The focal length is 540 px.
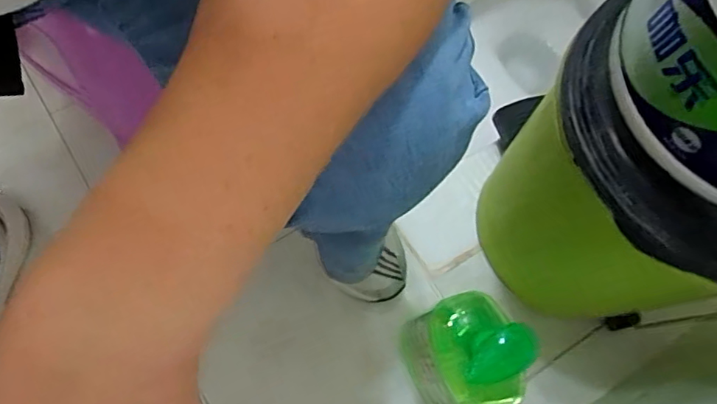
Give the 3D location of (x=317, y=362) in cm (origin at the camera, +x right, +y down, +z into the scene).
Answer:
(-5.1, 19.7, 65.4)

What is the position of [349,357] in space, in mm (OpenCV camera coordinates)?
(-12, 192, 658)

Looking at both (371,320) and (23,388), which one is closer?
(23,388)

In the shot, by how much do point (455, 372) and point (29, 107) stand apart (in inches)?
27.56

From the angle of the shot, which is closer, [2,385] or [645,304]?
[2,385]

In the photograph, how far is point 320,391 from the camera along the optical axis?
64.4 centimetres

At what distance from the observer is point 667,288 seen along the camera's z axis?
586 millimetres

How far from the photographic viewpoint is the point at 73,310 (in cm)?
15.1

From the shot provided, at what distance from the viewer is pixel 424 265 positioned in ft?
2.278

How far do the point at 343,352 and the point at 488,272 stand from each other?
20.8cm

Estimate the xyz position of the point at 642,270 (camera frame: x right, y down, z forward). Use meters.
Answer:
(0.316, 0.078, 0.618)

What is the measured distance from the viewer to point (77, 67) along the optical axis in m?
0.555

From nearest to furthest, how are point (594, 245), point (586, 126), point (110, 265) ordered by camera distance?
1. point (110, 265)
2. point (586, 126)
3. point (594, 245)

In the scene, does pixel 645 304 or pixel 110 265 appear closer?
pixel 110 265

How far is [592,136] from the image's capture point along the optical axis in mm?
395

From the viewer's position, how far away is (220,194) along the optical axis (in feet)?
0.526

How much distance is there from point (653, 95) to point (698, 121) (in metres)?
0.037

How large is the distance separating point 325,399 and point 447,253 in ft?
0.780

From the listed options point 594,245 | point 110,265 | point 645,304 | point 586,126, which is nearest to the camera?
point 110,265

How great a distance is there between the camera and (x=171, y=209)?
0.507 feet

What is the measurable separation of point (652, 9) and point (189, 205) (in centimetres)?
34.2

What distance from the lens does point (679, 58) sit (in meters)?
0.329

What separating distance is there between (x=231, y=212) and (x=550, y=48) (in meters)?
0.947
